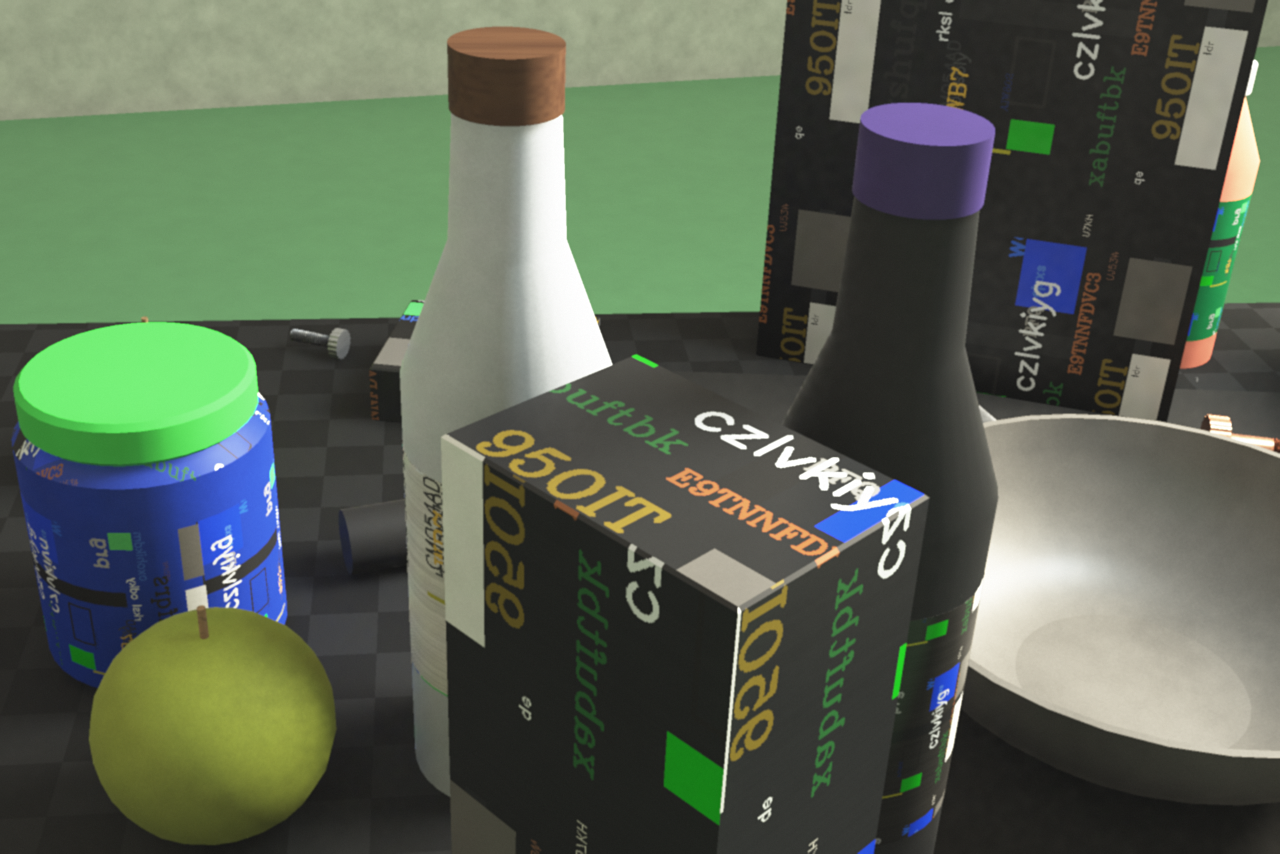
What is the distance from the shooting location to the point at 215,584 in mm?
498

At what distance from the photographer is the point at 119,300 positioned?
2.744 m

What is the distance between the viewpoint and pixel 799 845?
0.343 m

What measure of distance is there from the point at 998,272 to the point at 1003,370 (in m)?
0.049

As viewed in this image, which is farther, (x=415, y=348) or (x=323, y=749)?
(x=323, y=749)

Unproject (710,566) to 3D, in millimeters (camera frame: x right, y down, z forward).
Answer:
(14, 27, 298)

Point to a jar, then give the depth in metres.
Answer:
(145,485), 0.470 metres

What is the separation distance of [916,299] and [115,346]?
0.931ft

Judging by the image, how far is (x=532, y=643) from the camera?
339 mm

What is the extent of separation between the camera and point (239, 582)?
1.660ft

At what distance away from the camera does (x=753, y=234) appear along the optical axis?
3136 millimetres

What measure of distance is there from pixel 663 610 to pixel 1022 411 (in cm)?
45.2

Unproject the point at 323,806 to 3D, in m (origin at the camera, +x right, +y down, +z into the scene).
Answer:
(-0.098, 0.117, 0.474)

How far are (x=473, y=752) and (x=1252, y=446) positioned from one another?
1.141 ft

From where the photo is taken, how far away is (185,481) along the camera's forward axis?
1.558 feet

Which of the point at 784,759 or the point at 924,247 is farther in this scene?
the point at 924,247

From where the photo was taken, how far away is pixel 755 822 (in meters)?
0.323

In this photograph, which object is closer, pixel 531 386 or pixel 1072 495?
pixel 531 386
